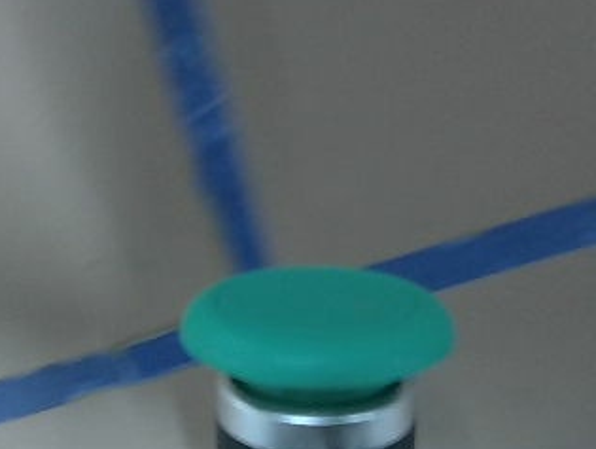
In three-dimensional space, how far apart are the green-capped button at x=316, y=334 and the surface at x=581, y=383?

9.6 cm

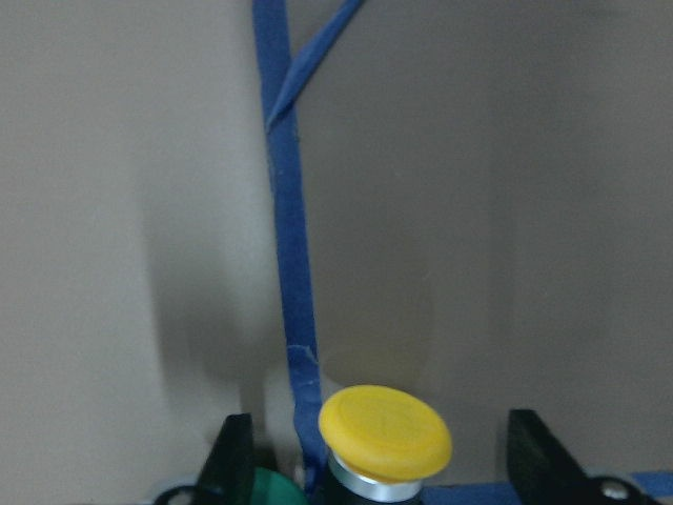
In three-dimensional space, how far apart are the yellow-capped push-button switch at x=385, y=425 and the surface at x=260, y=361?

4.6 cm

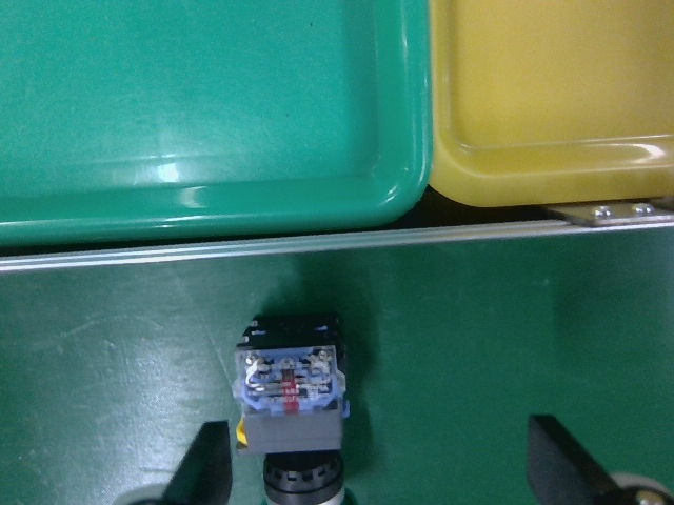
In three-dimensional space, how far apart are the surface at x=111, y=103 and the surface at x=246, y=137?

6.5 cm

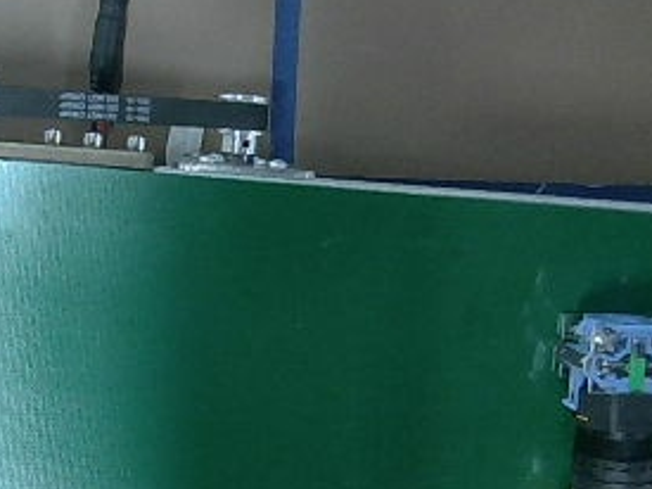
In three-dimensional space, how far apart are the surface at x=143, y=243 and the yellow button at x=622, y=428?

17.6 cm

